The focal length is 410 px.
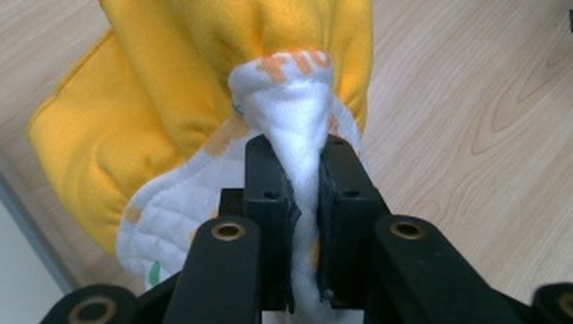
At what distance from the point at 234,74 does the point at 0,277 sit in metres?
0.28

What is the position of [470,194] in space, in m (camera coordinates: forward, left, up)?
(0.320, -0.137, -0.024)

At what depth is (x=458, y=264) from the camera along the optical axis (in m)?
0.07

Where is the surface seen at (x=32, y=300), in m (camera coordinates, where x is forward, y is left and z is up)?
(0.269, 0.173, -0.095)

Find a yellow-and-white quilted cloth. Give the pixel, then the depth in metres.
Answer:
(230,59), 0.098 metres

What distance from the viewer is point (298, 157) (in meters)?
0.09

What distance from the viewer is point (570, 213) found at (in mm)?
322

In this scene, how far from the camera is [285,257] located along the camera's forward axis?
0.08 metres

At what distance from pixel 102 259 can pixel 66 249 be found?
0.087ft

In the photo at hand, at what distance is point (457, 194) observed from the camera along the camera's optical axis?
32.0cm

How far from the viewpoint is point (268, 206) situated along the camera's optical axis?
7.9 centimetres

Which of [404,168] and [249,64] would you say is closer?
[249,64]

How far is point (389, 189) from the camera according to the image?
317 mm

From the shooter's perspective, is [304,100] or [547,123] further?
[547,123]

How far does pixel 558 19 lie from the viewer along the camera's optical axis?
388mm

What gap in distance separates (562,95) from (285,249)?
0.37 metres

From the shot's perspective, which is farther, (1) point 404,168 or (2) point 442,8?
(2) point 442,8

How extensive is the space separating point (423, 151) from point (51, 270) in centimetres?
26.8
